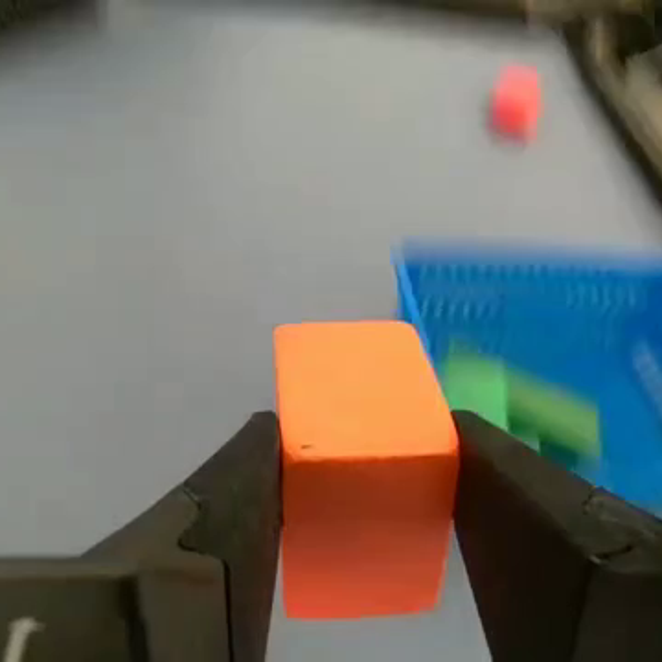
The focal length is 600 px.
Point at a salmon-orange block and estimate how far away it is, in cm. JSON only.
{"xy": [368, 433], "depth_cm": 9.5}
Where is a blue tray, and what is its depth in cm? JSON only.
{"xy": [618, 324], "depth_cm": 29.8}
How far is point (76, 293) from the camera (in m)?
0.28
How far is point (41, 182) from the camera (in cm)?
32.8
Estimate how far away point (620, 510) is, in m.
0.07
